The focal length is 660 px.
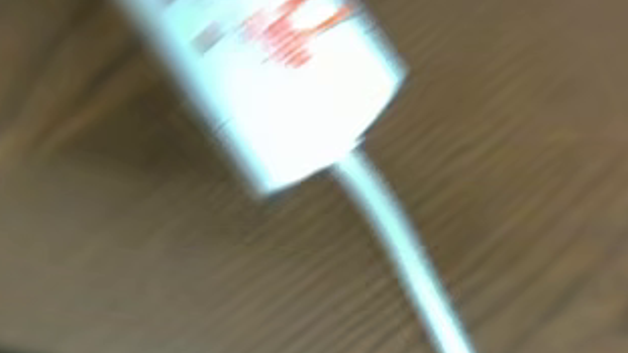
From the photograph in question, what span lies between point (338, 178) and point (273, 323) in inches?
2.35

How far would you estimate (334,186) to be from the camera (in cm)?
25.2

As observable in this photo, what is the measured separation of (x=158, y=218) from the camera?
239mm

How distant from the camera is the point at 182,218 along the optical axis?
24.1cm

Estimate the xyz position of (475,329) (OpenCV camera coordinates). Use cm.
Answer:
(5.8, 5.7, 25.2)

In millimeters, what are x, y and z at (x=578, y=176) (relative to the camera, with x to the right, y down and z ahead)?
(98, 1, 269)

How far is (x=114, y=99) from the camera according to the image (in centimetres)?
24.3

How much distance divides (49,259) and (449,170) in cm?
15.4

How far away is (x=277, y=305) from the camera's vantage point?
242mm

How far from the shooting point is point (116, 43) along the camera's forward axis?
9.71 inches

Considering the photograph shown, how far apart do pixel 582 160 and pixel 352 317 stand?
0.107 meters

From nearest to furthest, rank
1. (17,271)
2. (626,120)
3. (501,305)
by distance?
(17,271)
(501,305)
(626,120)

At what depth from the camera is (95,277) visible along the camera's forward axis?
0.761ft

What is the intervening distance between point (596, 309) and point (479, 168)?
6.8 centimetres

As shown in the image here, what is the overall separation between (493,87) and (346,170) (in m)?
0.066

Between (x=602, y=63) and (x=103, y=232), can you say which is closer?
(x=103, y=232)

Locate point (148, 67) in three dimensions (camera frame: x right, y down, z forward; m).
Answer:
(-0.064, -0.042, 0.247)

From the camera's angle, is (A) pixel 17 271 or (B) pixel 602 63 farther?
(B) pixel 602 63

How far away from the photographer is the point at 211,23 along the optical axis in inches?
8.94

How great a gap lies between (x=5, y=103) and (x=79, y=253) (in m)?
0.064

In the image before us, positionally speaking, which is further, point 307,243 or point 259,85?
point 307,243

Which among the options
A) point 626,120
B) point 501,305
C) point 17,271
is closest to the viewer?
point 17,271

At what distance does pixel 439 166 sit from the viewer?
0.260 m
